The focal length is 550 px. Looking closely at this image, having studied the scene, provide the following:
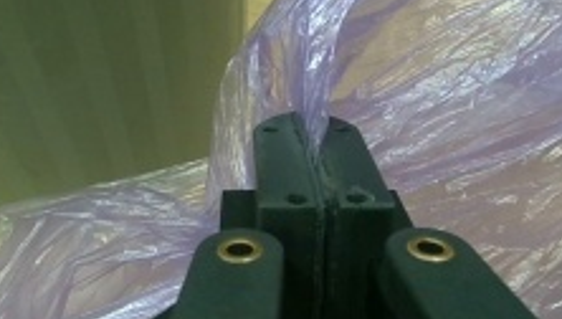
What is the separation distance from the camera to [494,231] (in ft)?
0.51

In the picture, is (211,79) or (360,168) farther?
(211,79)

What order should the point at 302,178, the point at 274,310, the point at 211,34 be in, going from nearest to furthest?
1. the point at 274,310
2. the point at 302,178
3. the point at 211,34

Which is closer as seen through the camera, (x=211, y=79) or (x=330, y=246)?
(x=330, y=246)

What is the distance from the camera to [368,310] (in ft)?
0.27

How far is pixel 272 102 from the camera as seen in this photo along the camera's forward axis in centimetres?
13.3

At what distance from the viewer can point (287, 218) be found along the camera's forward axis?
0.261 ft

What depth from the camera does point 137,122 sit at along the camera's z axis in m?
0.19

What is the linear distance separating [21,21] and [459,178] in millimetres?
124

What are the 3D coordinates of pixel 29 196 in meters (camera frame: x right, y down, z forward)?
(-0.089, 0.013, 0.191)

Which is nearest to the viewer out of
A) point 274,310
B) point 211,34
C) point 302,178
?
point 274,310

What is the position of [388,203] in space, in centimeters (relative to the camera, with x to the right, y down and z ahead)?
(1.5, 0.6, 8.1)

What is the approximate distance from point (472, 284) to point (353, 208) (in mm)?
20

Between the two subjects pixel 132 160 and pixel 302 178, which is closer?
pixel 302 178

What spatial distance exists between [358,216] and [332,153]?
0.063 ft

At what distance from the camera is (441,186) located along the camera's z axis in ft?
0.50

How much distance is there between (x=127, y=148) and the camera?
0.19 meters

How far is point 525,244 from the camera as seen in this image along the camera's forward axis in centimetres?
15.5

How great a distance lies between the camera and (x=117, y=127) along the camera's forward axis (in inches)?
7.26

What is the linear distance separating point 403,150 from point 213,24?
0.08 m

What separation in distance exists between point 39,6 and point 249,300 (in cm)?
11.1

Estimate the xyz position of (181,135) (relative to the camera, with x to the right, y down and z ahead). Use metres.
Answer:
(-0.038, -0.009, 0.206)
